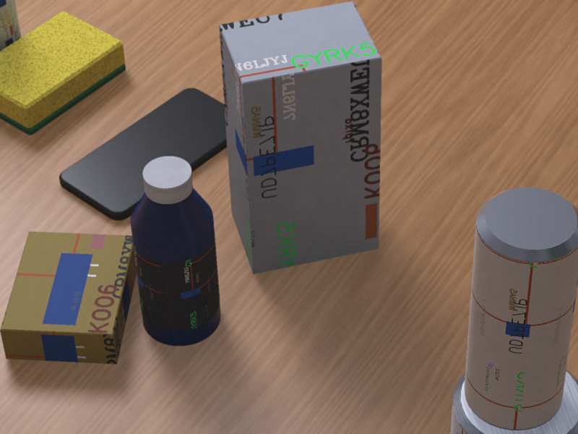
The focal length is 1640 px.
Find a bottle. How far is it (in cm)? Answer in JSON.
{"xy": [175, 256], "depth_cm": 102.4}
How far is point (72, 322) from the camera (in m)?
1.059
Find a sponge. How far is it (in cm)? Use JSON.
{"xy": [55, 70], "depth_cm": 125.3}
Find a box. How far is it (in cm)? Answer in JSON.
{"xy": [303, 134], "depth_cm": 105.4}
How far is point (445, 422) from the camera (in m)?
1.028
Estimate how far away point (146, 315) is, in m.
1.076
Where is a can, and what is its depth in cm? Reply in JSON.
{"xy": [521, 307], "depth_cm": 81.1}
